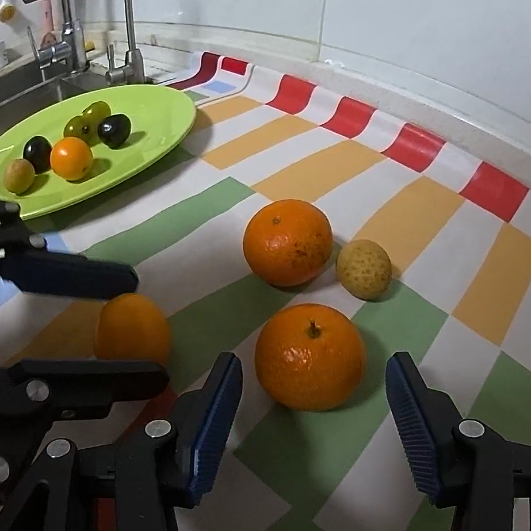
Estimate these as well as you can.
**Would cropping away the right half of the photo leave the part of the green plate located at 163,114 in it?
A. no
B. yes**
B. yes

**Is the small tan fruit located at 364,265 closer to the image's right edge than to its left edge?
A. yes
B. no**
A. yes

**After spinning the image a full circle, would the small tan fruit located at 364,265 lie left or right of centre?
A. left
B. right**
B. right

